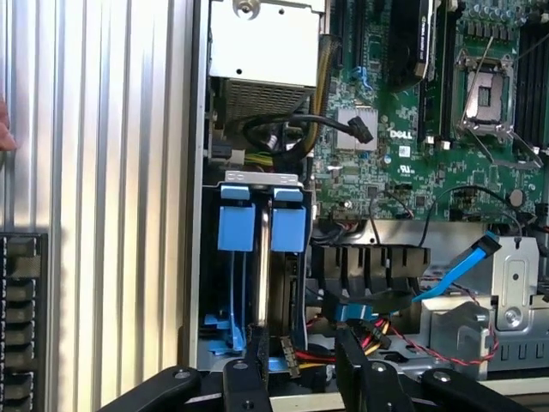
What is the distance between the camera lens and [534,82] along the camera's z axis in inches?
15.54

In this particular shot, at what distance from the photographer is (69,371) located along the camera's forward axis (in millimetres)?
339

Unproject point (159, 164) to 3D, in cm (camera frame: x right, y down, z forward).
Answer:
(-11.9, -4.7, 34.9)

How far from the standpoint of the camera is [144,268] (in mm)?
350

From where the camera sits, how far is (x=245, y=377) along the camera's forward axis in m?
0.092

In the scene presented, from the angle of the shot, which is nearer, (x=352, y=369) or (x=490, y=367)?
(x=352, y=369)

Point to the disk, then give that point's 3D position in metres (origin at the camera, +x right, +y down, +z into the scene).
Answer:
(264, 257), at (-0.006, 0.030, 0.214)

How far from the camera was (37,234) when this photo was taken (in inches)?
12.25

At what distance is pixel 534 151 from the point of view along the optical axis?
382mm

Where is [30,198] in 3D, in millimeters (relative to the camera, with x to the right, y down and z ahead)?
(-238, -11, 326)

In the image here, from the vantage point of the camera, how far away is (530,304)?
31.3cm

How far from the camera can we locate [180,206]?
1.163 feet

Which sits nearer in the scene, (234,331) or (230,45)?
(230,45)

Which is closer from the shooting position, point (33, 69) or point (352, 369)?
point (352, 369)

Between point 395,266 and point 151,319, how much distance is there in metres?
0.250

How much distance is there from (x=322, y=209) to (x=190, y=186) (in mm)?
198

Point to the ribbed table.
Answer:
(112, 171)

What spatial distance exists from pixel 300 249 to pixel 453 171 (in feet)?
0.870

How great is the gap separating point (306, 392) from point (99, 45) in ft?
1.186
